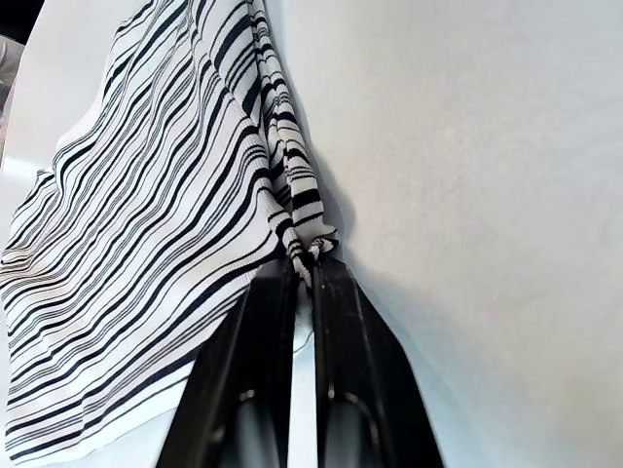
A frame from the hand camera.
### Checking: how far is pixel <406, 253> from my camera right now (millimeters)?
roughly 87 mm

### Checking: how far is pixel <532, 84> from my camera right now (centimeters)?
roughly 7.5 cm

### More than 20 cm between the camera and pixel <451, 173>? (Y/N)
N

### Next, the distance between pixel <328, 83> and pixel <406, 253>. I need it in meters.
roughly 0.073 m

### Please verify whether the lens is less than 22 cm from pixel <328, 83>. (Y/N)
Y

